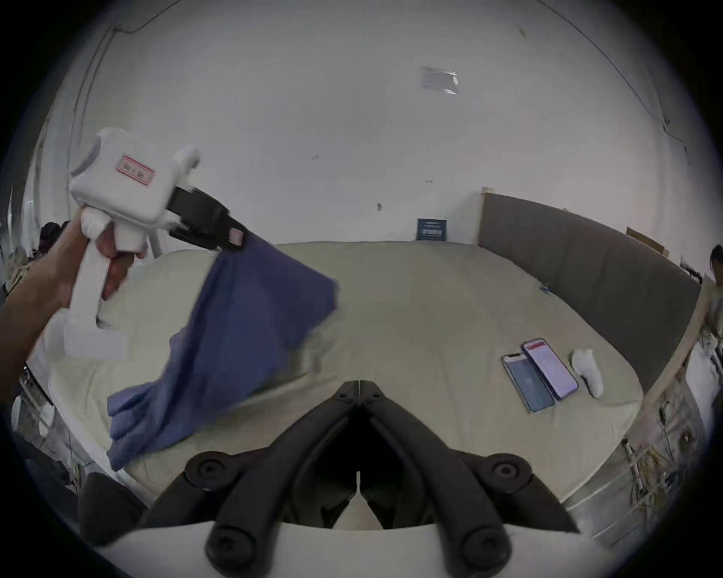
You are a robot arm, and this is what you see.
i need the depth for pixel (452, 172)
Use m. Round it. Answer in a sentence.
Looking through the camera, pixel (452, 172) is about 1.01 m away.
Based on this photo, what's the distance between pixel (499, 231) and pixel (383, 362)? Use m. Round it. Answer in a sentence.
The Euclidean distance from pixel (499, 231) to pixel (383, 362) measures 0.89 m.
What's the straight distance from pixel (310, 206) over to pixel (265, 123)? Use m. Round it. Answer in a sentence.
From pixel (310, 206) to pixel (265, 123) it is 0.55 m.
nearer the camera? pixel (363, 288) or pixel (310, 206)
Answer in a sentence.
Measured from the camera, the closer of pixel (363, 288) and pixel (310, 206) is pixel (363, 288).
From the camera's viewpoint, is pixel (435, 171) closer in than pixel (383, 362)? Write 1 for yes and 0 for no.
0
